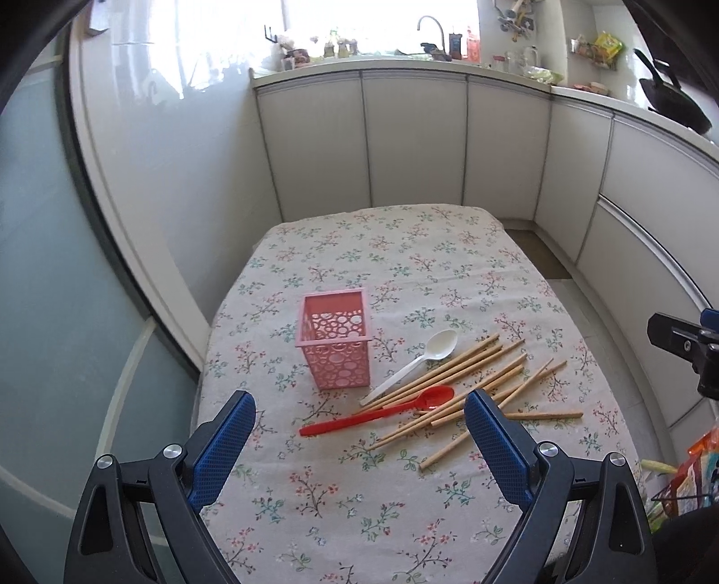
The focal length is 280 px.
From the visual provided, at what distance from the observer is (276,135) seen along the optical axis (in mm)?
947

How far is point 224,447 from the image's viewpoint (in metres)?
0.075

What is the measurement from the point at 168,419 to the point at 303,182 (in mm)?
1022

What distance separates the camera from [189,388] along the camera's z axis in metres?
0.347

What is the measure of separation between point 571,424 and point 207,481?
393 mm

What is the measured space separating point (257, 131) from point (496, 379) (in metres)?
1.088

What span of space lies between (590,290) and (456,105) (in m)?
0.887

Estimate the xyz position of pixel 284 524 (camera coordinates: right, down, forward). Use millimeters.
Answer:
(-80, 240, 205)

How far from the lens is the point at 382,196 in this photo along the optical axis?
3.714 feet

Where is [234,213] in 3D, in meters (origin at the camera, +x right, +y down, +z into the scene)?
(-0.373, -0.243, 0.751)

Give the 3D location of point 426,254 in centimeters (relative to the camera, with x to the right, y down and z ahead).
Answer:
(13.5, -7.7, 55.1)

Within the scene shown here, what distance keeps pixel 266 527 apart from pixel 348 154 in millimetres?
1135

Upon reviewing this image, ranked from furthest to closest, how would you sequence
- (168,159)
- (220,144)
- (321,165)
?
(321,165), (220,144), (168,159)

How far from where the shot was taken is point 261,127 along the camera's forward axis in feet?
3.007

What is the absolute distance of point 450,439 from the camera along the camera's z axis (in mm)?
273

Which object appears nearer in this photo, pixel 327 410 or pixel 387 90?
pixel 327 410

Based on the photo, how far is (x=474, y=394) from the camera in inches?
3.94

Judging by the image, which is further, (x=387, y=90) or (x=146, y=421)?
(x=387, y=90)

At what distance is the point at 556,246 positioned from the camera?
102.6 centimetres

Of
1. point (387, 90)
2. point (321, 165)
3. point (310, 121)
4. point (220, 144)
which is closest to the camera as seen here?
point (220, 144)

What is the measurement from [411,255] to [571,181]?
0.870 m

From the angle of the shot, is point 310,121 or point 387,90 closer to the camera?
point 387,90

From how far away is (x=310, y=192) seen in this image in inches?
44.03
